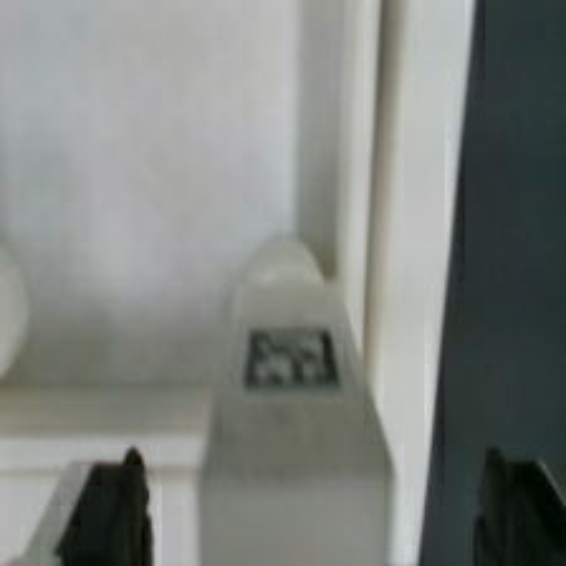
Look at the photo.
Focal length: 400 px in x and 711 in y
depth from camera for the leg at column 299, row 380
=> 88 millimetres
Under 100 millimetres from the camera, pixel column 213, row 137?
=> No
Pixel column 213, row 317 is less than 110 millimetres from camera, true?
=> No
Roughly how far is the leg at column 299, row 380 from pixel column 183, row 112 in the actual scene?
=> 86 millimetres
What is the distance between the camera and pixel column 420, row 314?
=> 133 millimetres
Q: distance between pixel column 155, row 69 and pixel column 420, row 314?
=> 105 millimetres
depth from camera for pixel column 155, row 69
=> 144 millimetres
